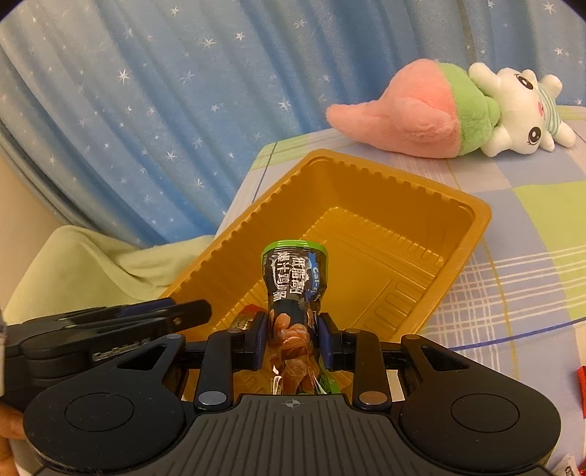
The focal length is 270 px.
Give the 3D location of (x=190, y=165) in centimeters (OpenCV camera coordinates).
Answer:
(-27.1, -23.4, 67.3)

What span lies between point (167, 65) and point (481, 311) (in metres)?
0.70

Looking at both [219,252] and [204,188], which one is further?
[204,188]

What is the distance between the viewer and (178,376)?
0.242 ft

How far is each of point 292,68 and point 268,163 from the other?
0.679 ft

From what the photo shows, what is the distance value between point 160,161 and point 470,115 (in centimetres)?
70.8

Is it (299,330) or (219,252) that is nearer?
(299,330)

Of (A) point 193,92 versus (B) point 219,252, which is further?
(A) point 193,92

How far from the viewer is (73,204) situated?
84.7 centimetres

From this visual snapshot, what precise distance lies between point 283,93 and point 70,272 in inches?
36.83

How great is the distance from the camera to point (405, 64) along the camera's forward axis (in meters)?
0.45

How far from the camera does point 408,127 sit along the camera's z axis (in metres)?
0.26

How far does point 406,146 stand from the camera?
0.31 m

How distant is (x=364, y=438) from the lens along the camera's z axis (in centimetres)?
4.4

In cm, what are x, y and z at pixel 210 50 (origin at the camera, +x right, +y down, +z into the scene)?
(-16.7, -41.4, 42.9)

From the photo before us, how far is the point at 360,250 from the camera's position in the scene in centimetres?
27.9

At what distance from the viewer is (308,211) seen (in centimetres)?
31.5

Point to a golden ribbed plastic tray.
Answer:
[388, 163]
